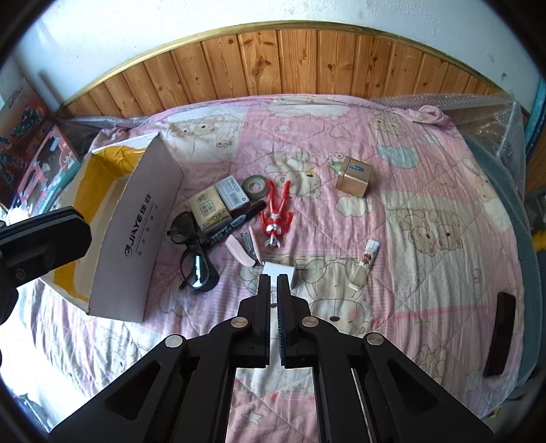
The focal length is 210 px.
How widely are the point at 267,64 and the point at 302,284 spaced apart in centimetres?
50.1

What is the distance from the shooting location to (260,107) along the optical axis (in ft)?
1.616

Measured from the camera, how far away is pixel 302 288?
28.5cm

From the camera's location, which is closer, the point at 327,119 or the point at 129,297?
the point at 129,297

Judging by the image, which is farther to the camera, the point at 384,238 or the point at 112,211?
the point at 112,211

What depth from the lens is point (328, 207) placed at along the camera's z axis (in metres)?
0.340

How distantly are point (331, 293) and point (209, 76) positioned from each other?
57.6 cm

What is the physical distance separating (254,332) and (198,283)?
0.246 metres

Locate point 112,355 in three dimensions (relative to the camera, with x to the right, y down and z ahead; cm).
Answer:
(-28.9, 23.7, 24.6)

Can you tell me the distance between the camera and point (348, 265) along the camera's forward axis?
291 millimetres

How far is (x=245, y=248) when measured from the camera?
1.051 ft

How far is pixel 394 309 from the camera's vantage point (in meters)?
0.250

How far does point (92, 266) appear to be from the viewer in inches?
13.11

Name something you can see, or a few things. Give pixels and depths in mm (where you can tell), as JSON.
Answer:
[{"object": "white box", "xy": [278, 271]}, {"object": "small tube", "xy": [367, 259], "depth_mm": 284}, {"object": "pink stapler", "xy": [241, 254], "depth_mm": 300}]

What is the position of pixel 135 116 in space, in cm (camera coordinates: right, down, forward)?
(-45.9, -37.4, 53.8)

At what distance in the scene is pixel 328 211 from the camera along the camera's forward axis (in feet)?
1.103

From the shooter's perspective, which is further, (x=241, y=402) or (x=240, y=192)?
(x=240, y=192)

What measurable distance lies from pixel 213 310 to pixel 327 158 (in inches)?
13.39
